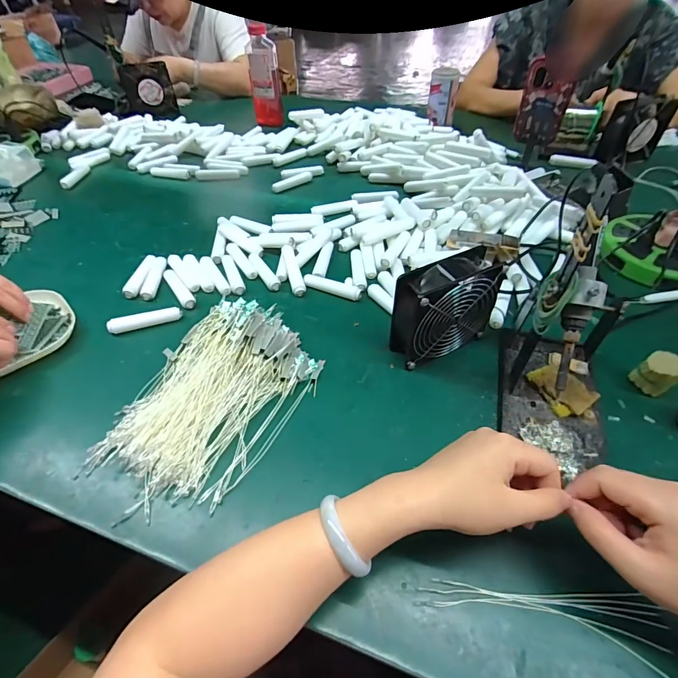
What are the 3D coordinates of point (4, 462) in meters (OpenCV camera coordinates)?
(-0.340, 0.125, 0.385)

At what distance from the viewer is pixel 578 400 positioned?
399 millimetres

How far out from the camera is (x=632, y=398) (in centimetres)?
42.3

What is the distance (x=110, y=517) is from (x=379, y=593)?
25.1 centimetres

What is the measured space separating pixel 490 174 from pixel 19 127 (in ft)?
3.684

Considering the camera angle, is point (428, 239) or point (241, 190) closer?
point (428, 239)

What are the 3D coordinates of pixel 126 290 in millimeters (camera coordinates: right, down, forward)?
(-309, -71, 551)

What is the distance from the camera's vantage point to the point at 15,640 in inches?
36.40

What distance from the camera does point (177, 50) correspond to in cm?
126.3

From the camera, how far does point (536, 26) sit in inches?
38.56

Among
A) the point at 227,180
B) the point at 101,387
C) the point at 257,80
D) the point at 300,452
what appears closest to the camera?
the point at 300,452

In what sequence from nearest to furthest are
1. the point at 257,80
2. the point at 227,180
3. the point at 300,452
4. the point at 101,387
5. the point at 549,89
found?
the point at 300,452 → the point at 101,387 → the point at 549,89 → the point at 227,180 → the point at 257,80

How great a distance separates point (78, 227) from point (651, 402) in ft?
3.035

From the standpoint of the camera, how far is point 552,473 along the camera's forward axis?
0.282 m

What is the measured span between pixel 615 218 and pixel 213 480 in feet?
2.420

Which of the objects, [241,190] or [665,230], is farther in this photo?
[241,190]

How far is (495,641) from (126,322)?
0.521 meters

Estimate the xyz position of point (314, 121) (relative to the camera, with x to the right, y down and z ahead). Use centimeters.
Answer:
(-6.1, -54.4, 94.6)

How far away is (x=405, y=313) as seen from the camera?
40.4 centimetres

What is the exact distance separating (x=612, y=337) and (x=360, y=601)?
1.417ft

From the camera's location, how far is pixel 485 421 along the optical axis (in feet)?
1.340

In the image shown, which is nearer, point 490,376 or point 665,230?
point 490,376

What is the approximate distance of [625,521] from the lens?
0.919ft
